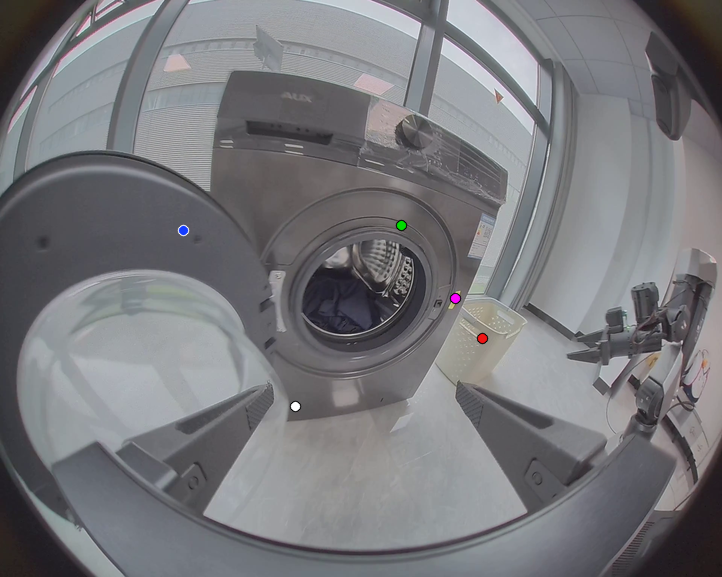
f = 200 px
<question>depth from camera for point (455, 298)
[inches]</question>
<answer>19.0 inches.</answer>
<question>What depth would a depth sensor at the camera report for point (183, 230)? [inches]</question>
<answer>4.8 inches.</answer>
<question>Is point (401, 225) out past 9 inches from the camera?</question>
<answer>Yes.</answer>
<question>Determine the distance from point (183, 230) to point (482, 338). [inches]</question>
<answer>34.3 inches.</answer>
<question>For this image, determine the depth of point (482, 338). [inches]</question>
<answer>26.8 inches.</answer>
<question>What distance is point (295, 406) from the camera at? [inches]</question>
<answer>19.6 inches.</answer>
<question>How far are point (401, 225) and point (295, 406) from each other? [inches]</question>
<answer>21.7 inches.</answer>
